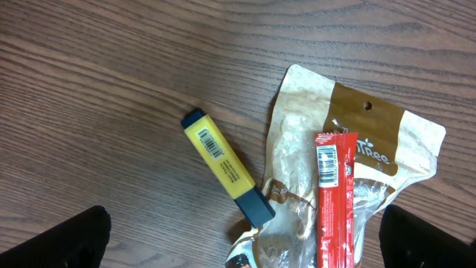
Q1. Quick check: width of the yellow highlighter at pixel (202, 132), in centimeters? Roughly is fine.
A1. About 2 centimeters, judging by the image.

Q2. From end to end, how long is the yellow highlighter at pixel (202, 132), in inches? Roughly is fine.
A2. Roughly 5 inches.

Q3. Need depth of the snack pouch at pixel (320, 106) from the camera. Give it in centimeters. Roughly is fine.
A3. Roughly 20 centimeters from the viewpoint.

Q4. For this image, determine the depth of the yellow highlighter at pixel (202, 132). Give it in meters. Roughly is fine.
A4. That's 0.20 meters.

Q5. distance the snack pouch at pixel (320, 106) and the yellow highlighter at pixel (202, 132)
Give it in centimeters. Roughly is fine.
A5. I'd say 10 centimeters.

